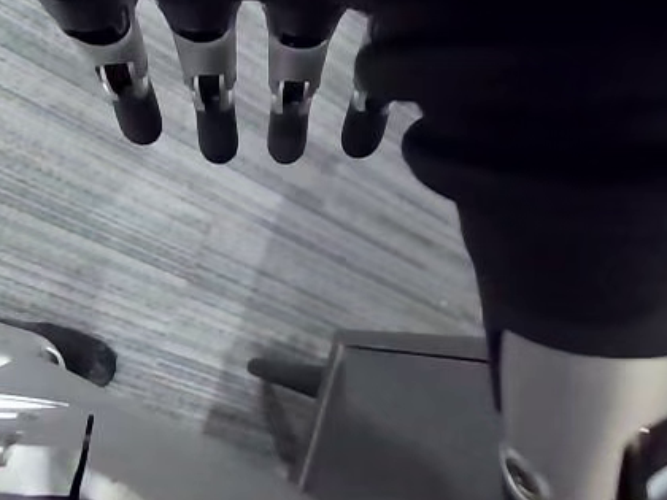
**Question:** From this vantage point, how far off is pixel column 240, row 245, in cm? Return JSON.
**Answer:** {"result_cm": 63.0}

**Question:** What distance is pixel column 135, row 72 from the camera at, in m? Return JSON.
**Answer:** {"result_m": 0.135}

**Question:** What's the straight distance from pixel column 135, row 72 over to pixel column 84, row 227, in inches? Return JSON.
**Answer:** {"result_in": 18.4}

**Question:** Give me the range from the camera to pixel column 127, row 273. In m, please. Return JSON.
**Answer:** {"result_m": 0.562}

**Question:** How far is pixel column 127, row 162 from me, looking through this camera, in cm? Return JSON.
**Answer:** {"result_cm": 56.7}

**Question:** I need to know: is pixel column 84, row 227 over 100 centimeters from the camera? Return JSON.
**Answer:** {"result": false}

